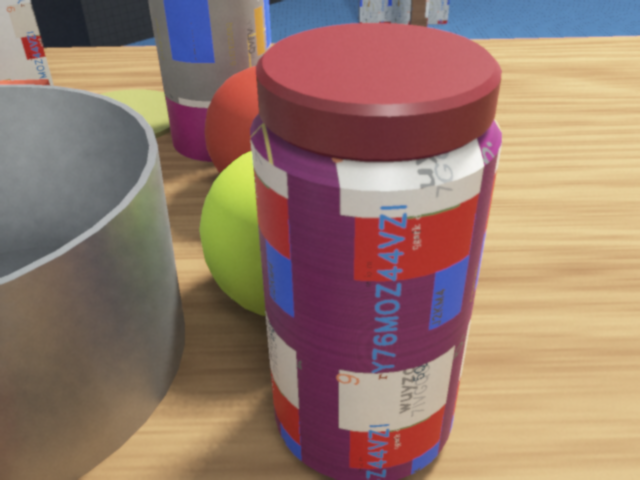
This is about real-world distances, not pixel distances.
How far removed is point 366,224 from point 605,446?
15.3 cm

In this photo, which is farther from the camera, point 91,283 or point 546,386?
point 546,386

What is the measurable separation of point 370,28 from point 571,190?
251 millimetres

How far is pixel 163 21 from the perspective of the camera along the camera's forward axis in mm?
378

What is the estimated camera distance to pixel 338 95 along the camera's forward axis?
14.5 cm

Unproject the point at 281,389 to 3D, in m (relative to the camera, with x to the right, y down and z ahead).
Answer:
(-0.013, 0.052, 0.215)

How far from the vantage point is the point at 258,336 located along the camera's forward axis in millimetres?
288

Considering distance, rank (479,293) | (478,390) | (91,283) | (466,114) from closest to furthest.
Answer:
(466,114)
(91,283)
(478,390)
(479,293)

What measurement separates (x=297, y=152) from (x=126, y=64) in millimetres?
484

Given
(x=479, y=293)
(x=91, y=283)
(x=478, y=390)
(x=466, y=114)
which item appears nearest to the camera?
(x=466, y=114)

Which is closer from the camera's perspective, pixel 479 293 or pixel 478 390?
pixel 478 390

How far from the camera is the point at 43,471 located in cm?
21.7

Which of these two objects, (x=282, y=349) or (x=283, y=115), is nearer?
(x=283, y=115)

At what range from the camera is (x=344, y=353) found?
18.3 centimetres

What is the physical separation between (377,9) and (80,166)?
11.441ft

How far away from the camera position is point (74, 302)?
194 millimetres

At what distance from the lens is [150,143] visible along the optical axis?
24.1cm

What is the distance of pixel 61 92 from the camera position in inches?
11.33

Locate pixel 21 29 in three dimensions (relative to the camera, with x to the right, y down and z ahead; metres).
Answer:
(-0.217, -0.153, 0.451)

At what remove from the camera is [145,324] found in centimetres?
23.3

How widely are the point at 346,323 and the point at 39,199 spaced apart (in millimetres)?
219

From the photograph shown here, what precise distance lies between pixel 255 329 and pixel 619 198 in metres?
0.242

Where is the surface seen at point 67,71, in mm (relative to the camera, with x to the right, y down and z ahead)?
(-233, -155, 570)
